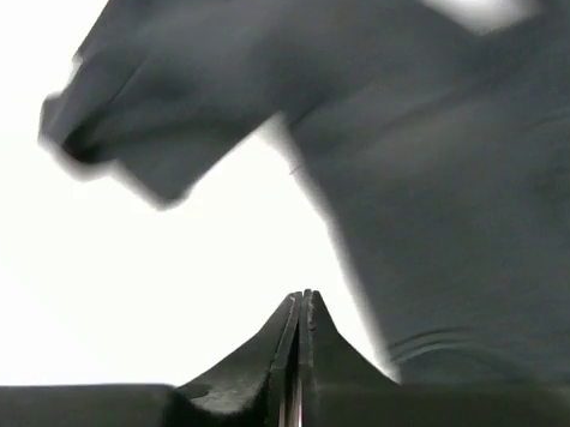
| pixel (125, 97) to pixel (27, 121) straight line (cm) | 9 |
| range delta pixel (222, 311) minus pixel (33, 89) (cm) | -6 |
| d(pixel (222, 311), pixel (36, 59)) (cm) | 24 |
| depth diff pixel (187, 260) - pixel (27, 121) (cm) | -5 |
